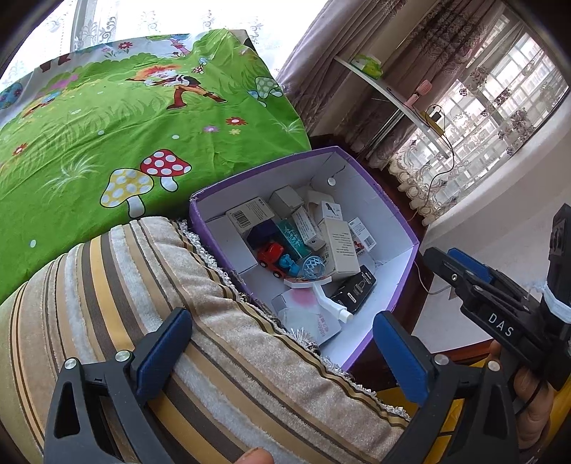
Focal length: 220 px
Depth to the spot at pixel (202, 239), please.

about 206 mm

Estimate, in the real 3D scene, the distance from the spot at pixel (402, 187) to the spot at pixel (202, 239).

about 1712 mm

Distance of the spot at pixel (222, 254) from the lens?

about 197 mm

How far is the spot at pixel (370, 249) from where the picture was taken?

about 395 mm

the spot at pixel (203, 389) further than 60 mm from cam
(yes/no)

yes

Let me know the depth of the spot at pixel (175, 287).

about 117 mm

How much distance separates the camera from the spot at pixel (451, 335)?

about 694 mm

